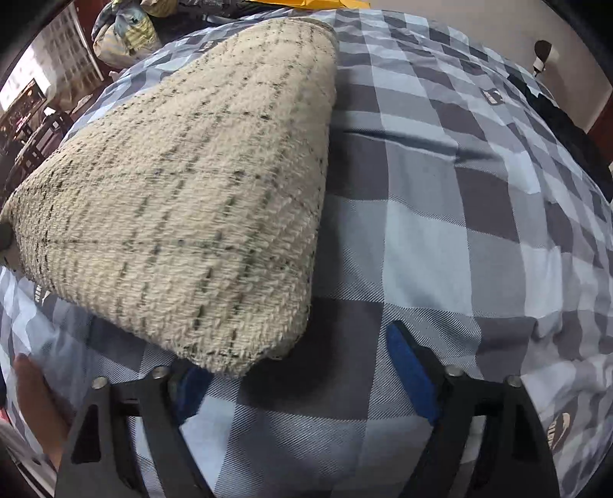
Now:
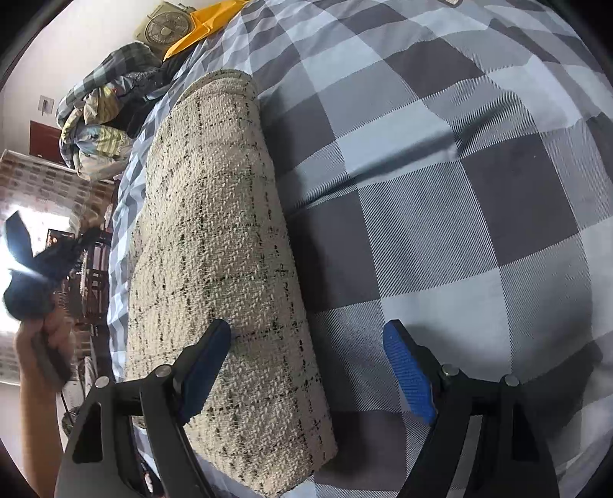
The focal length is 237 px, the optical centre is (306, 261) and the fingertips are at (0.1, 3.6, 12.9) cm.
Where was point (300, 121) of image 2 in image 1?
[358, 92]
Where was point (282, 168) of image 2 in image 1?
[338, 106]
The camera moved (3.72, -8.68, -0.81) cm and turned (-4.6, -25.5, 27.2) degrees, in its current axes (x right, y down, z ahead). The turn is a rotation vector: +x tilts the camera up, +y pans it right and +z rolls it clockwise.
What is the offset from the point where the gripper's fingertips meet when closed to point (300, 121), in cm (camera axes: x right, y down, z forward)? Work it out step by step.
Same point in image 1: (358, 92)
Lens distortion: too large to triangulate
Depth ≈ 14.6 cm
Right of the camera ≈ -0.4 cm
Down from the camera ≈ -9.9 cm
From the fingertips = (right, down, depth) − fingertips = (-0.4, -9.9, 14.6) − (0.1, 3.6, 12.9) = (-0.5, -13.5, 1.7) cm
Would closing now pinch that exact spot? no
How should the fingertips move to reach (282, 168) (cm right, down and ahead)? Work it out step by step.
Same point in image 1: (338, 106)
Lens distortion: too large to triangulate
Depth ≈ 14.8 cm
Right of the camera ≈ -1.6 cm
Down from the camera ≈ -6.2 cm
From the fingertips = (right, down, depth) − fingertips = (-1.6, -6.2, 14.8) − (0.1, 3.6, 12.9) = (-1.7, -9.8, 1.9) cm
Would closing now pinch that exact spot? no
